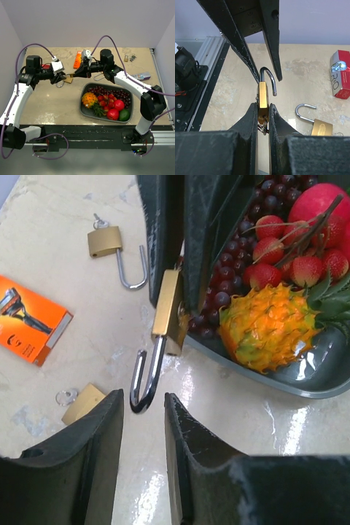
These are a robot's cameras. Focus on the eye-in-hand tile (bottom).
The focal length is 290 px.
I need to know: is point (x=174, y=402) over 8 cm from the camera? yes
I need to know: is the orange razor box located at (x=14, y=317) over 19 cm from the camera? yes
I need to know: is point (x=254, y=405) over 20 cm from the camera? yes
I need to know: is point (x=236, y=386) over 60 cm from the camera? no
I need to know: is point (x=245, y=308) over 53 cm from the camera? no
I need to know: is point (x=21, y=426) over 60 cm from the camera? no
